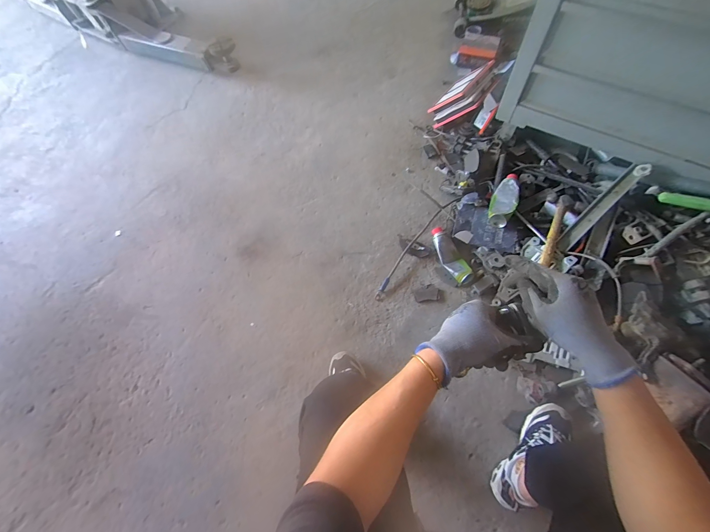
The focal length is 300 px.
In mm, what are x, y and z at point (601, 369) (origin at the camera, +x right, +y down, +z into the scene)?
(265, 111, 327)

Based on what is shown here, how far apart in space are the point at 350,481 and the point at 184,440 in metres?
0.769

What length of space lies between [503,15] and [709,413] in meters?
1.611

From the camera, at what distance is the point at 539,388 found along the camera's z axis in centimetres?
81.5

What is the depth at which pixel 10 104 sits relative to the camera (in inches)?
62.55

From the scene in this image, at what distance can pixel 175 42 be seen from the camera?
59.07 inches

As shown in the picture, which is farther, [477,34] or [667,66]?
[477,34]

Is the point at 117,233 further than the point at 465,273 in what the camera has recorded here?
Yes

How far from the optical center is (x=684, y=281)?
766 mm

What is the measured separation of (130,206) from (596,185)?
1.688 metres

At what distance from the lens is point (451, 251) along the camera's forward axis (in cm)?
101.4

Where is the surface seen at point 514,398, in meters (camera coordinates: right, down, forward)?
(0.433, 0.359, 0.828)

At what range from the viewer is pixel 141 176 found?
4.343ft

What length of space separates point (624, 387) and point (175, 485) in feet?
3.341

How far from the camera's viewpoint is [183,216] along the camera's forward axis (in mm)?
1208

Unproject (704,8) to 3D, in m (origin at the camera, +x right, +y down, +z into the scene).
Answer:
(0.705, -0.520, 0.614)

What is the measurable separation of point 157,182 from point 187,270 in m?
0.490

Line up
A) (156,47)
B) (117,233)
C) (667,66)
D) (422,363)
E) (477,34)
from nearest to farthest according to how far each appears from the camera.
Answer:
1. (422,363)
2. (667,66)
3. (117,233)
4. (477,34)
5. (156,47)

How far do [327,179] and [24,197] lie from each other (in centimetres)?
129.3

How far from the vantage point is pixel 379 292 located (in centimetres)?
97.7

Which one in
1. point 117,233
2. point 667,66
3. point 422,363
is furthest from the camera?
point 117,233

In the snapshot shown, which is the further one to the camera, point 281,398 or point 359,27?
point 359,27

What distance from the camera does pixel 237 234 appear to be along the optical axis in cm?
115.3
